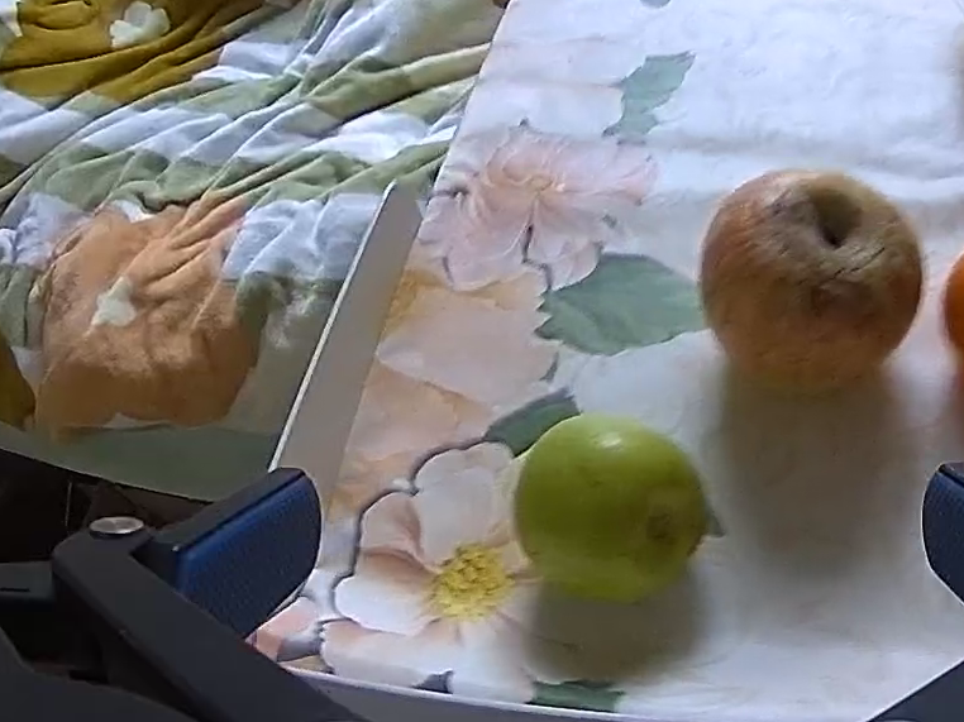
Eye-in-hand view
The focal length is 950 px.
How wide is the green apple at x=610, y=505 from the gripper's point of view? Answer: The span of the green apple at x=610, y=505 from edge to edge is 2.1 in.
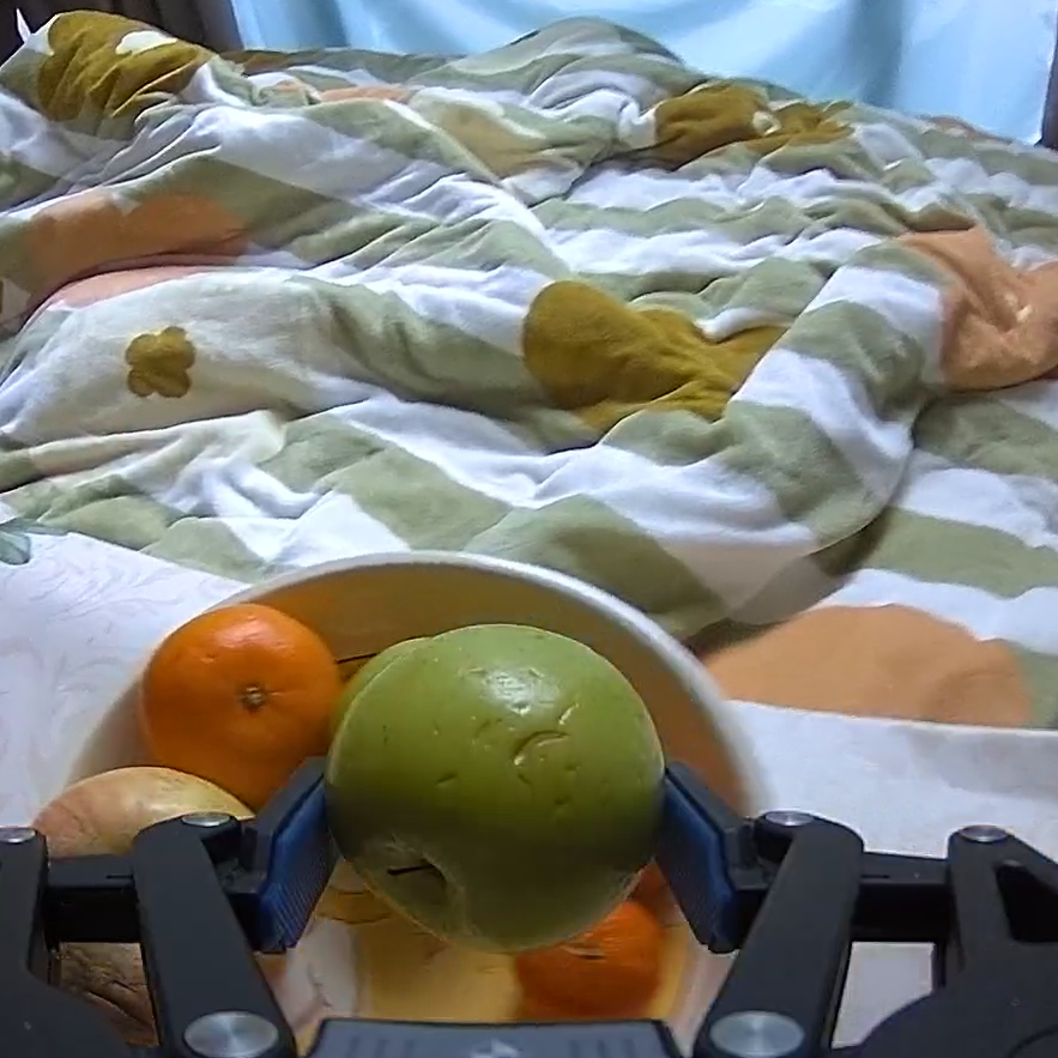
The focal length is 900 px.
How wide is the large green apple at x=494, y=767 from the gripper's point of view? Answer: The span of the large green apple at x=494, y=767 from edge to edge is 1.9 in.
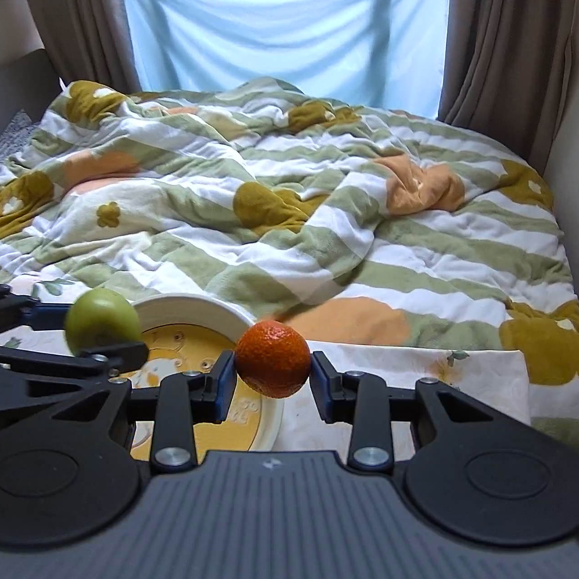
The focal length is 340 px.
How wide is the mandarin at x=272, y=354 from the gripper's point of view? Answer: The span of the mandarin at x=272, y=354 from edge to edge is 1.2 in.
